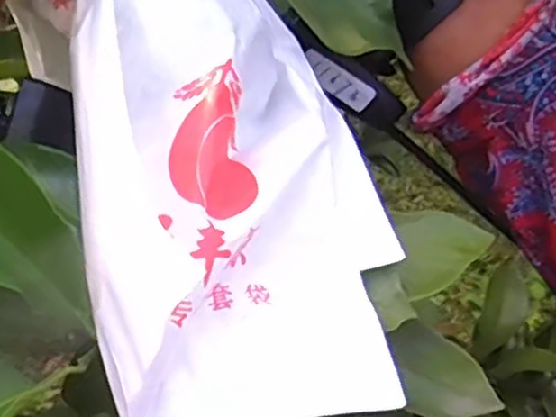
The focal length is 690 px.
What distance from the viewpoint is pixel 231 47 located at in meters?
0.212

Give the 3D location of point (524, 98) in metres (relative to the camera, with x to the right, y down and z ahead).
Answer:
(0.100, -0.045, 0.292)

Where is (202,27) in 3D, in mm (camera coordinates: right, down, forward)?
(-24, -56, 213)

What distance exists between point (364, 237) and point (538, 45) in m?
0.115

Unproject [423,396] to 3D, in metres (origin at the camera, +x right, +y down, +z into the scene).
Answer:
(0.051, 0.067, 0.251)

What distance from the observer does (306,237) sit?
228 mm

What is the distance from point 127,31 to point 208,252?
0.077 meters

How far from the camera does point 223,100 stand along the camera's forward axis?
0.681ft

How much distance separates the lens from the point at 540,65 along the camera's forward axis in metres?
0.286

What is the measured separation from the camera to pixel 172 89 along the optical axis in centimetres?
21.2

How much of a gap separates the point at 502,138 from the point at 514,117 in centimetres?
1.1

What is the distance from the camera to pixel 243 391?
20.0 cm

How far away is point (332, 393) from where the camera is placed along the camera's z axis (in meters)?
0.202

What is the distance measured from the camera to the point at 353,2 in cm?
28.3

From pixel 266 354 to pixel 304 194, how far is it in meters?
0.055

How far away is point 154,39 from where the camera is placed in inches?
8.41
